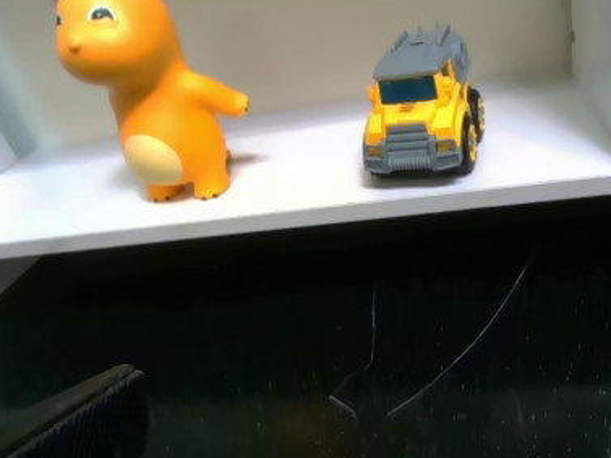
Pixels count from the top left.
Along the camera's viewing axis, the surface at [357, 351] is 13 inches out.
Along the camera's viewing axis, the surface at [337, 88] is 19 inches out.
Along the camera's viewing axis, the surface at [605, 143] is 11 inches out.
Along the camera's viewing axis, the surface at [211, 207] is 14 inches out.
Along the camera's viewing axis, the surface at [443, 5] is 16 inches out.
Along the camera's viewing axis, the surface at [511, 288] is 13 inches out.
